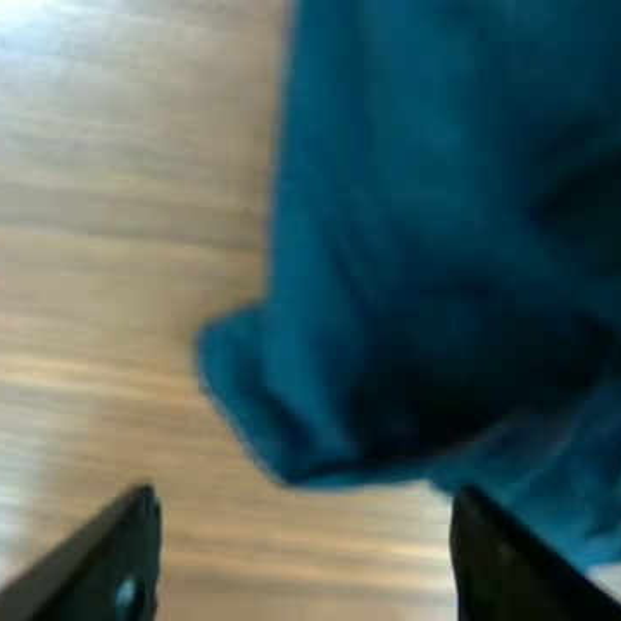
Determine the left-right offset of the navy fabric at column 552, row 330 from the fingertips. Right 7.8cm.
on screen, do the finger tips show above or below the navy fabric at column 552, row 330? Below.
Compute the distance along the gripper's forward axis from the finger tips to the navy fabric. Approx. 8.8cm.
